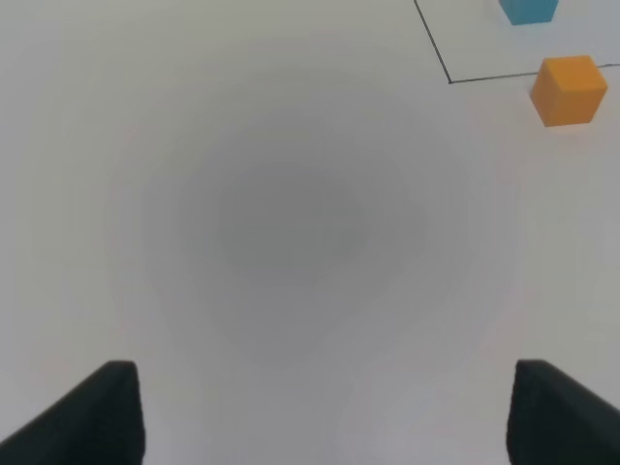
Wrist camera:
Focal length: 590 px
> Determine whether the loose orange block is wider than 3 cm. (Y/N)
Y
